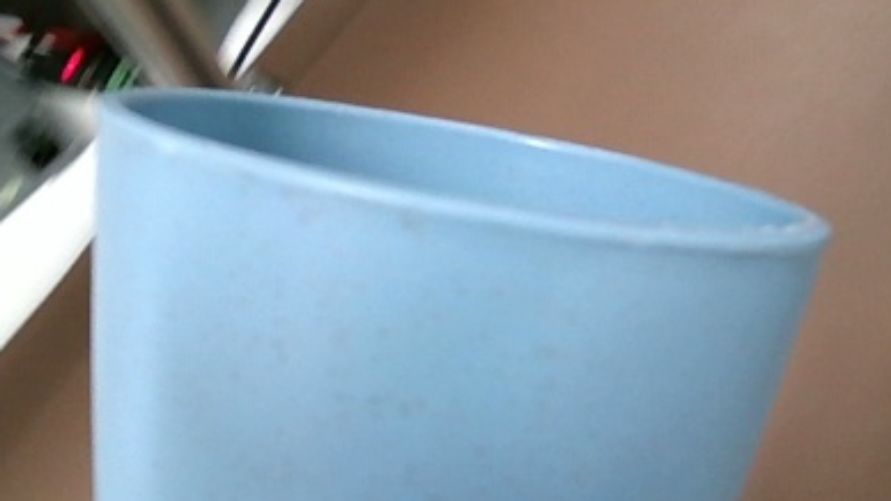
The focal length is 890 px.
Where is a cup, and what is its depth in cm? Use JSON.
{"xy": [435, 380], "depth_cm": 6.9}
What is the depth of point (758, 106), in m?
0.580
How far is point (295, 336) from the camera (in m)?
0.070
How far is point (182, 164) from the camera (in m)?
0.070
